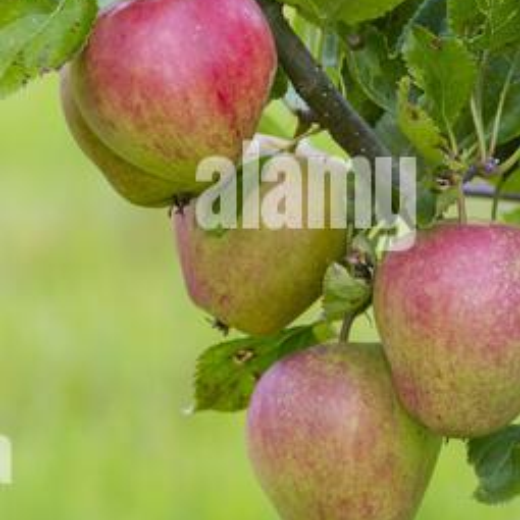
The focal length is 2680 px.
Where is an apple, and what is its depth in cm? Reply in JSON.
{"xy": [470, 325], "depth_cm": 94.3}
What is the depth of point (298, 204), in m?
1.037
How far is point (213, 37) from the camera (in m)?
0.924
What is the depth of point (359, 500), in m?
1.007
